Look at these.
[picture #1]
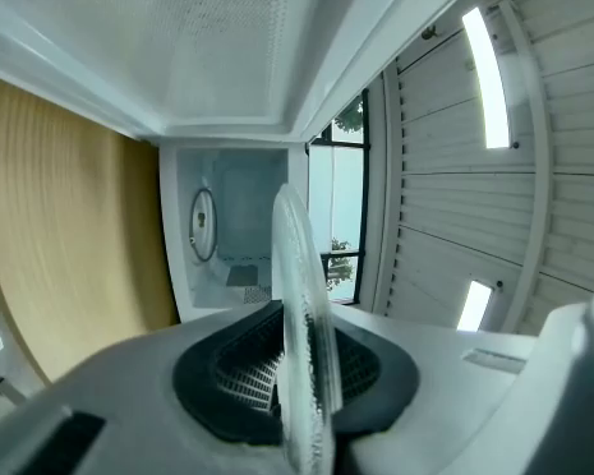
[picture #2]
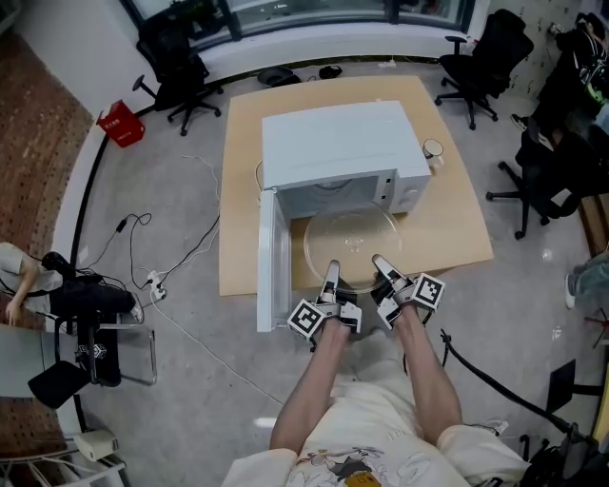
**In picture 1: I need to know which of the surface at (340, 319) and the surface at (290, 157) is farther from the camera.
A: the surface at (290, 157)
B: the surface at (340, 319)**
A: the surface at (290, 157)

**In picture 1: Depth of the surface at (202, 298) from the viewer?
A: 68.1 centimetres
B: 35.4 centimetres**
B: 35.4 centimetres

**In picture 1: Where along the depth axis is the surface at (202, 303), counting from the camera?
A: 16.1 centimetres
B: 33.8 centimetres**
B: 33.8 centimetres

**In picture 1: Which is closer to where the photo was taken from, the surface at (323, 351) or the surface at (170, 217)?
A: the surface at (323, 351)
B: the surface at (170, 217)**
A: the surface at (323, 351)

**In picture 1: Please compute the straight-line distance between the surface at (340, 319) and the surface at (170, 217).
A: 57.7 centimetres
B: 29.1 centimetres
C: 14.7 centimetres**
B: 29.1 centimetres

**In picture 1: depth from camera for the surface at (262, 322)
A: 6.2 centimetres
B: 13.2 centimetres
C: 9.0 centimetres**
C: 9.0 centimetres

